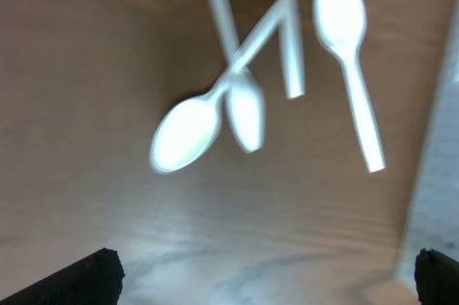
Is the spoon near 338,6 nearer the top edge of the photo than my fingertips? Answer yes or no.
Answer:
Yes.
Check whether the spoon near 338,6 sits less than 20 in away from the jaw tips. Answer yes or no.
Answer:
Yes.
